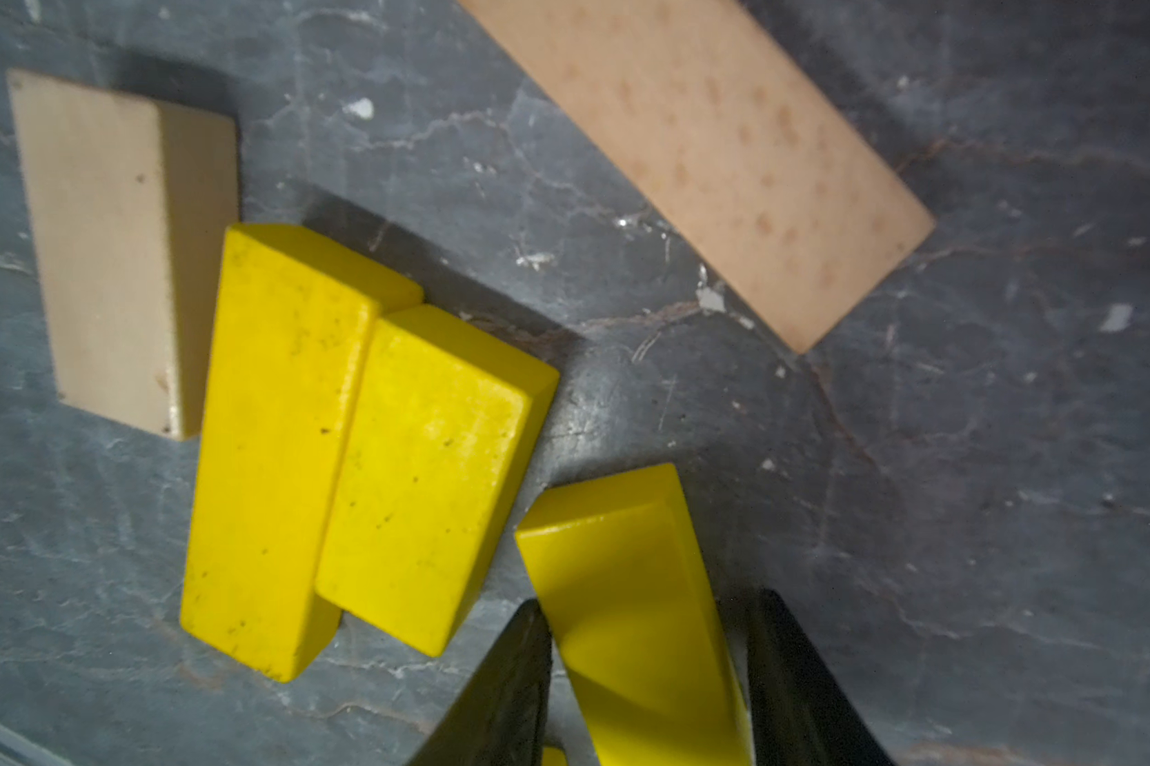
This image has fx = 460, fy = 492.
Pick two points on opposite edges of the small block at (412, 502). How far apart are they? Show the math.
Physical size ~ 6.2 cm
Edges: (368, 621), (477, 328)
Size in the image = sqrt((477 - 368)**2 + (621 - 328)**2) = 313 px
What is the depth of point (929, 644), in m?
0.09
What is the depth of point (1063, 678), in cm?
9.2
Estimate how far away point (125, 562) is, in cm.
12.7
